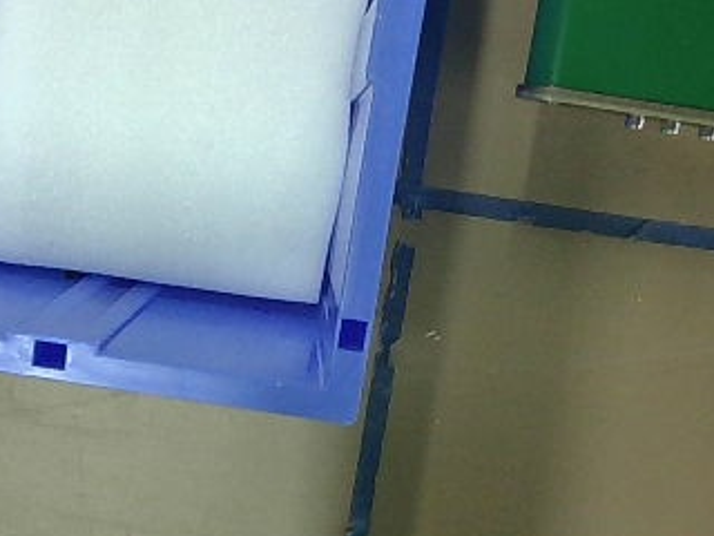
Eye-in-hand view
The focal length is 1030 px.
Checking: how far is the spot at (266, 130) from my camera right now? Looks like 42.6 cm.
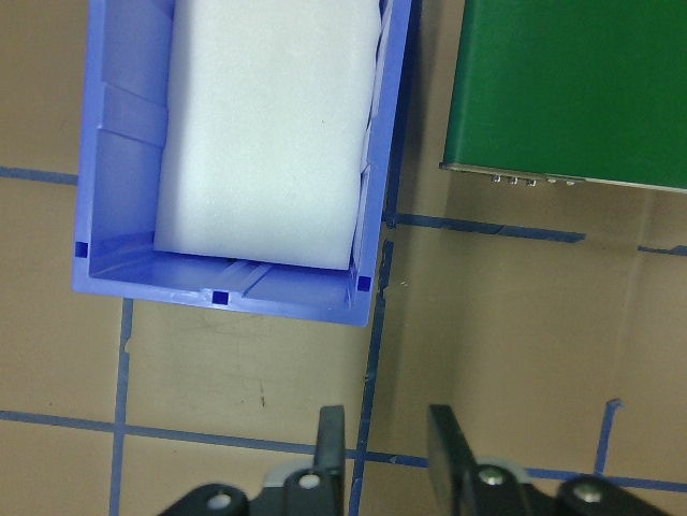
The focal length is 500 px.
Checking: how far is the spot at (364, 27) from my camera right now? Looks like 41.4 cm.
